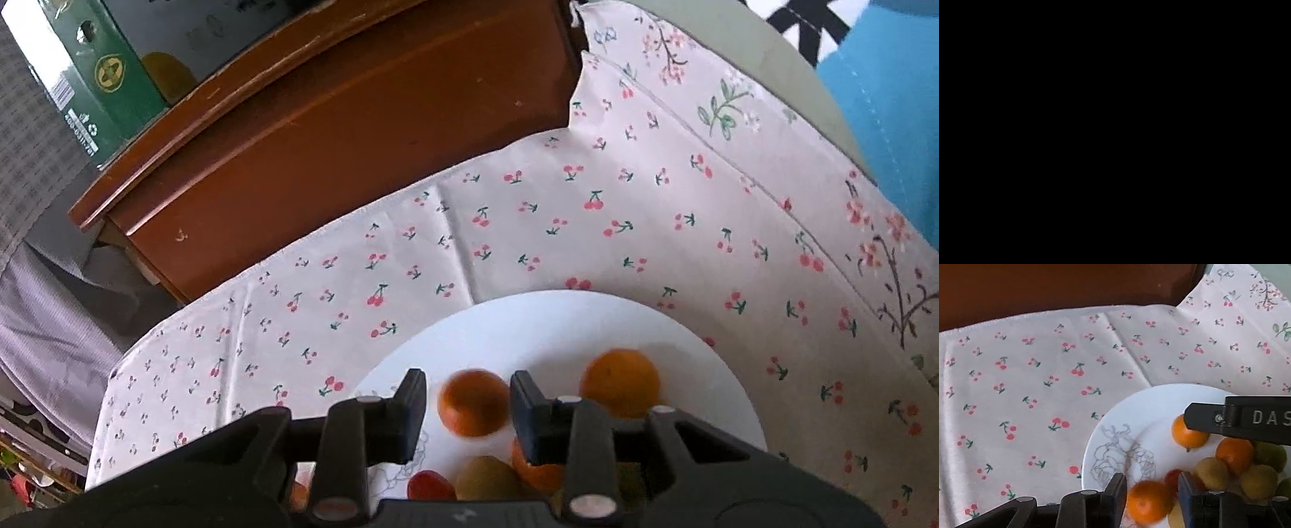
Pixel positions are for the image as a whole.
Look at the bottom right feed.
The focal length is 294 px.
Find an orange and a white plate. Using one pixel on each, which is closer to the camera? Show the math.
Orange: pixel (1148, 501), depth ≈ 17.8 cm
White plate: pixel (1115, 428), depth ≈ 23.2 cm
Compare the depths: 17.8 < 23.2
Closer to the camera: orange
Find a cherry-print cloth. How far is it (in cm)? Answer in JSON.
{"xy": [997, 393], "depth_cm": 23.5}
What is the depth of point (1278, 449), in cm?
23.0
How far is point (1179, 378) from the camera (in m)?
0.310
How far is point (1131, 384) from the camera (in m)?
0.287
